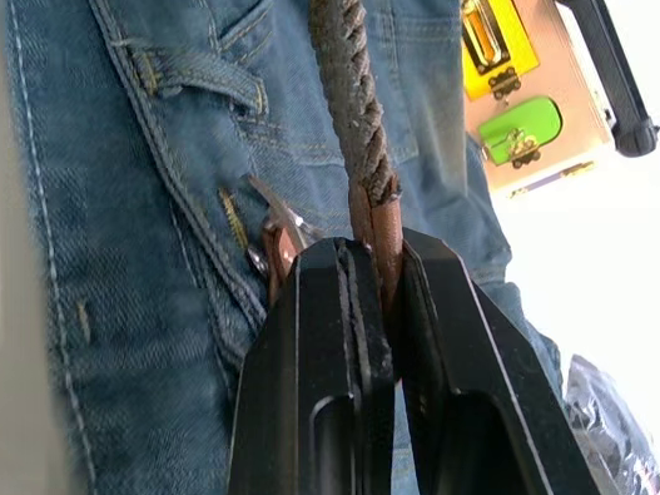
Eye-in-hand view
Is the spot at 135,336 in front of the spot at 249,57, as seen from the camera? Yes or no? yes
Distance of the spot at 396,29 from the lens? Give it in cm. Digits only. 34
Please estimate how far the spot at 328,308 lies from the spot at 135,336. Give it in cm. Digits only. 6
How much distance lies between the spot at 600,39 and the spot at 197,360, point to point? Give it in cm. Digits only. 58
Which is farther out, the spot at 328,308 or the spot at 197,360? spot at 197,360
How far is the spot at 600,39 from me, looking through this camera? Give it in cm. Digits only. 53
